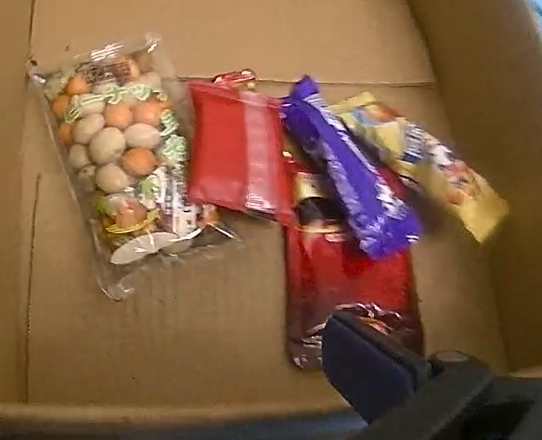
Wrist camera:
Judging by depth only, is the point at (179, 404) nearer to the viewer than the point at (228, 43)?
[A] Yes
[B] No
[A] Yes
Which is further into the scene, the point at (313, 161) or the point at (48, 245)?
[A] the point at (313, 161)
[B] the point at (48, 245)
[A] the point at (313, 161)
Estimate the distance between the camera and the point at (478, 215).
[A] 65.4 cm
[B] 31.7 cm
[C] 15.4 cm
[B] 31.7 cm
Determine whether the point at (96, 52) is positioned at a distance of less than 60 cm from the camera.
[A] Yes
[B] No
[A] Yes
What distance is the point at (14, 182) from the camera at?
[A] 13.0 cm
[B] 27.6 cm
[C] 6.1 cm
[B] 27.6 cm
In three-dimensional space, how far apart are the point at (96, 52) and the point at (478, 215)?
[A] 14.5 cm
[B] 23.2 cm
[B] 23.2 cm
